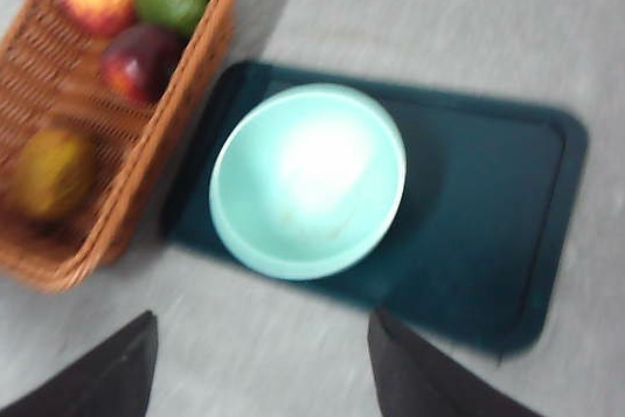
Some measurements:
Would lifting the golden oval fruit straight up in the picture leave it on the left side of the image?
yes
If this photo were rotated 180 degrees, which would then sit nearer the bottom edge, the dark red fruit at column 143, row 61 or the golden oval fruit?
the dark red fruit
From the camera's view, which way, left or right, would the golden oval fruit need to slide to meet the gripper?
right
Which half of the photo would a careless crop have to discard to lose the dark red fruit at column 143, row 61, right or left?
left
